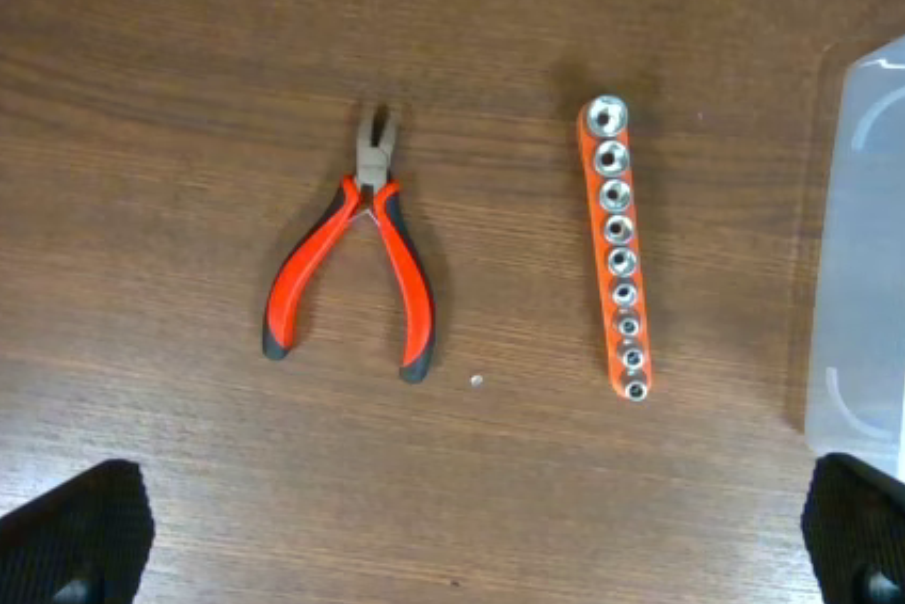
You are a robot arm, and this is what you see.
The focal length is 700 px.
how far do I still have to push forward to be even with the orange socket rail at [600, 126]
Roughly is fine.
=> 19 centimeters.
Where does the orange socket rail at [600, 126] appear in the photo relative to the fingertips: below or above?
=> Above.
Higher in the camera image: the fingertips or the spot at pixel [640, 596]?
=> The fingertips.
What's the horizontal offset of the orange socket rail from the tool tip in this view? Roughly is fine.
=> 5 centimeters right.
